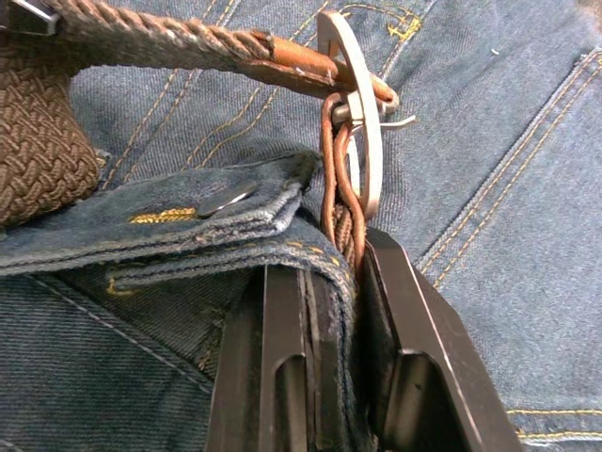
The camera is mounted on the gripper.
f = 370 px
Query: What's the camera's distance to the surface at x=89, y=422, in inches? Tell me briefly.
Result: The z-distance from the camera to the surface at x=89, y=422 is 3.9 in.
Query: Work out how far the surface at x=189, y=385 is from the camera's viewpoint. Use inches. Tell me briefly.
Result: From the lens, the surface at x=189, y=385 is about 4.0 in away.
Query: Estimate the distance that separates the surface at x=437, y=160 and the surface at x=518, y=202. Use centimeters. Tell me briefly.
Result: The real-world distance between the surface at x=437, y=160 and the surface at x=518, y=202 is approximately 4.1 cm.
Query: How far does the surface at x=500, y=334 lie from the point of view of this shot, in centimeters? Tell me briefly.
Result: Looking through the camera, the surface at x=500, y=334 is about 13.6 cm away.
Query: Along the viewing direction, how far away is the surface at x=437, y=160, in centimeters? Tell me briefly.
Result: The distance from the camera to the surface at x=437, y=160 is 15.6 cm.
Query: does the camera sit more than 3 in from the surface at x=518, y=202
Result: yes
